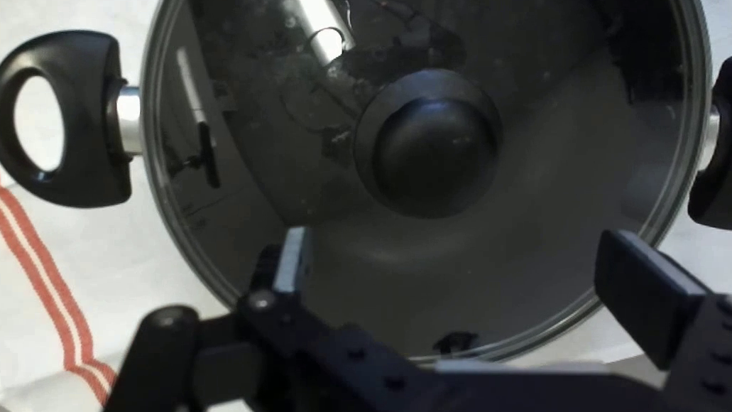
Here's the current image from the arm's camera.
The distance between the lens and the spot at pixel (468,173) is 218 mm.
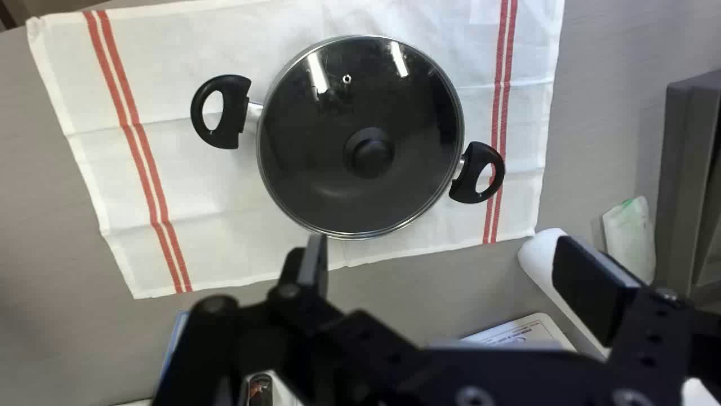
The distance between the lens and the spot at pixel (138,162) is 559 mm.
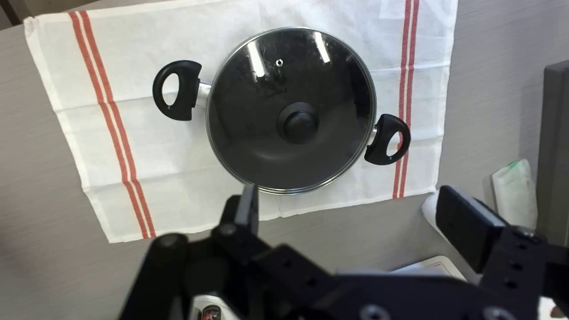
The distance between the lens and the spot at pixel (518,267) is 91 mm.
